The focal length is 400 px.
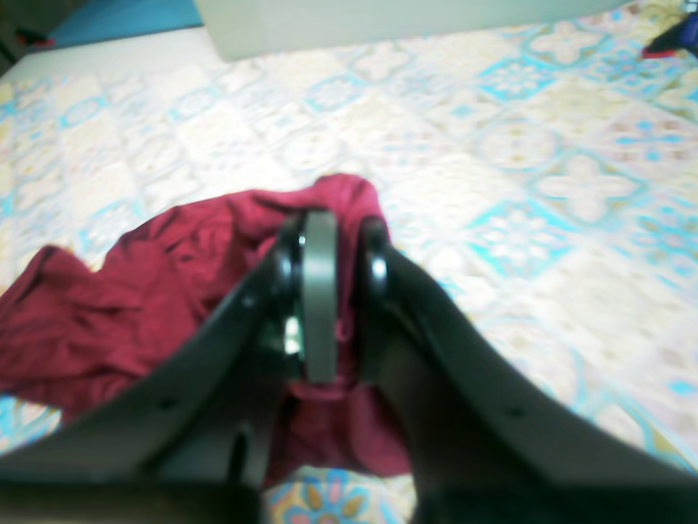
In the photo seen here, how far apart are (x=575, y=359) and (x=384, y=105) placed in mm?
389

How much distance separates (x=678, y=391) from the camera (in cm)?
27.9

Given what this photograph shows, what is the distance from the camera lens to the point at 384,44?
62.2 cm

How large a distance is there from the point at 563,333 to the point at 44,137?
0.830 meters

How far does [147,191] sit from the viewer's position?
0.529 metres

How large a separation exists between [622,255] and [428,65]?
0.375 metres

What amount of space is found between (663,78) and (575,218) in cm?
23.7

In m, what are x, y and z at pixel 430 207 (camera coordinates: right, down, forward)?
(0.084, -0.057, 0.418)

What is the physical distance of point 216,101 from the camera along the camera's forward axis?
0.631m

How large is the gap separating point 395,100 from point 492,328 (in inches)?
13.72

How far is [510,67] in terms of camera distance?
1.730 ft

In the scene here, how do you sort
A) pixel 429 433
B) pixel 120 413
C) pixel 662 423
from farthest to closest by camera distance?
pixel 662 423, pixel 429 433, pixel 120 413

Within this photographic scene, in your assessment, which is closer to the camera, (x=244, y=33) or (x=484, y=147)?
(x=484, y=147)

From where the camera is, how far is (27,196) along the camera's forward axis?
1.899 feet

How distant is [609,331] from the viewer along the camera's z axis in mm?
311

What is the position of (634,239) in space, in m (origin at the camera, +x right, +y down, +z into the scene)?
(0.248, -0.019, 0.352)

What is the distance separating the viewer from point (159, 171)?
551 millimetres

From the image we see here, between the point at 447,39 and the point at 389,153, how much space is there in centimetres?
25.1

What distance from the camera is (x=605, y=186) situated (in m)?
0.391

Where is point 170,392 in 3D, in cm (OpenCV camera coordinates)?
(-2.7, 2.0, 5.9)

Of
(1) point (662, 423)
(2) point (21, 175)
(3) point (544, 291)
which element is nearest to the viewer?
(1) point (662, 423)

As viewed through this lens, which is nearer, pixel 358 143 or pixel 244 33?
pixel 358 143

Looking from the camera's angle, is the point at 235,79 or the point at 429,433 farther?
the point at 235,79
